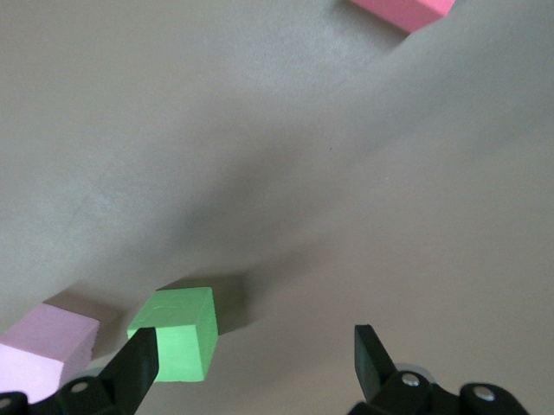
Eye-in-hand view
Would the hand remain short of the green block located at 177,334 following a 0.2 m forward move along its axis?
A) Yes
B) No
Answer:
B
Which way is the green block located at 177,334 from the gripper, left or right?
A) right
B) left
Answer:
B
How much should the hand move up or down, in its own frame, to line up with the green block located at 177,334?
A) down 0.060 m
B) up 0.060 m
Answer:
A
